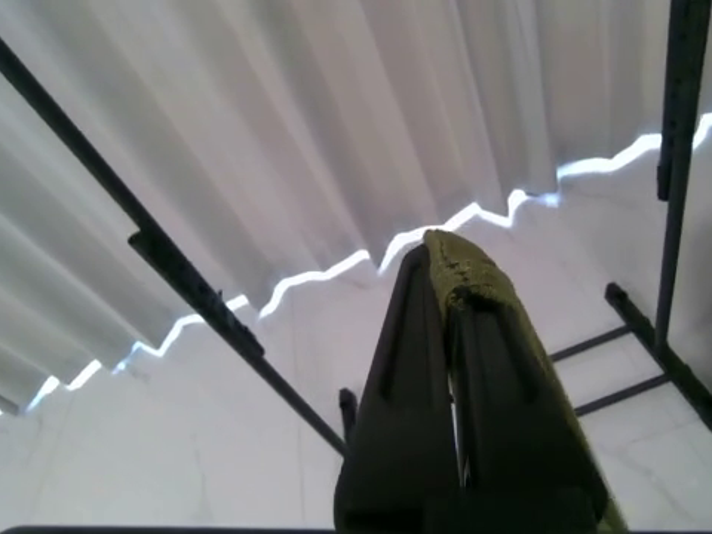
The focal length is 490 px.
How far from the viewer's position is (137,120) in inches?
47.04

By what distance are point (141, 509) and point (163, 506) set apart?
0.067 m

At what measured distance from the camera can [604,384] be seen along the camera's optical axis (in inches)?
39.31

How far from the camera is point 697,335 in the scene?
3.236 ft

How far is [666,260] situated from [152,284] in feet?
4.638

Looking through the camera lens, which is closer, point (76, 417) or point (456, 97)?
point (456, 97)

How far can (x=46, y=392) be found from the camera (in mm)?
1709

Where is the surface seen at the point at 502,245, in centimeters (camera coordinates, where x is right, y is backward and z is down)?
(43.7, -140.0, -6.3)

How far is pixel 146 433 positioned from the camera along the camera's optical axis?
1428 mm

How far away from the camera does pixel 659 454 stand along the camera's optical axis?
866 millimetres

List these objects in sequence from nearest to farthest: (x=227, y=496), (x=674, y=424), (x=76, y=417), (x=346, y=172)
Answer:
1. (x=674, y=424)
2. (x=227, y=496)
3. (x=346, y=172)
4. (x=76, y=417)

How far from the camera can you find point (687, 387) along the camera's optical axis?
90.3 cm

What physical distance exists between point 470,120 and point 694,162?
0.687 m

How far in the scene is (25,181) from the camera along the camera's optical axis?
128.8 centimetres

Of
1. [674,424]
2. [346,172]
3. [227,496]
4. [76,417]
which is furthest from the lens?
[76,417]

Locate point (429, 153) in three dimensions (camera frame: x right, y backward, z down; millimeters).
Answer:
(214, -1365, -324)

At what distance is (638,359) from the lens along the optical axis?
1.004 m

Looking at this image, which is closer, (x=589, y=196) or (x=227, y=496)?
(x=227, y=496)

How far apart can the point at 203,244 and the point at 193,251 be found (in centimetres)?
5.3

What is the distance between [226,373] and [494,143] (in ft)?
3.390

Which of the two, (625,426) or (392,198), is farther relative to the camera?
(392,198)

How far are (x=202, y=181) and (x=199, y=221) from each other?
4.62 inches

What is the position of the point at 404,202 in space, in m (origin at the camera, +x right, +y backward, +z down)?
(0.153, -1.480, -0.198)
